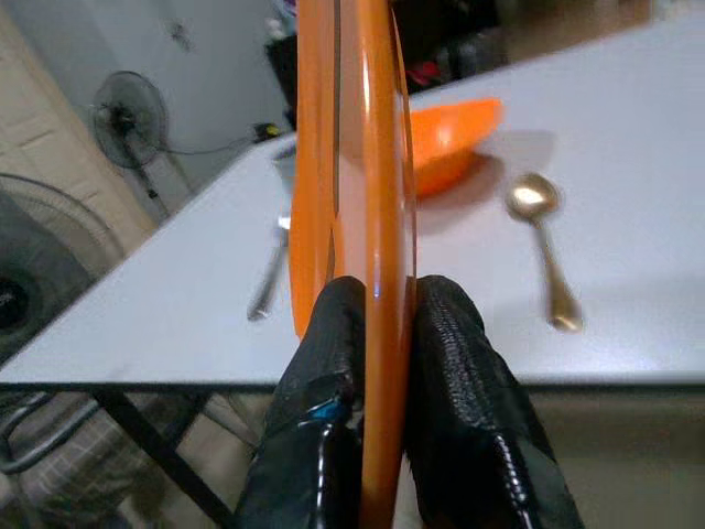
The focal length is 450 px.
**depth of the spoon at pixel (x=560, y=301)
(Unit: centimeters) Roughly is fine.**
28 cm.

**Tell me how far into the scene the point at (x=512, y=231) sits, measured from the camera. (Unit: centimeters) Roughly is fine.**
36 cm.

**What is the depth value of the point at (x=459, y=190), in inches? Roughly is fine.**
18 in.

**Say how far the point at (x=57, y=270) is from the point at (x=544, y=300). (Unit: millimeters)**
930 mm.

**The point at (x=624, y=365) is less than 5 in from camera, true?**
Nope.

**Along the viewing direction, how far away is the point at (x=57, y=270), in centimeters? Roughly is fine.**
89 cm.

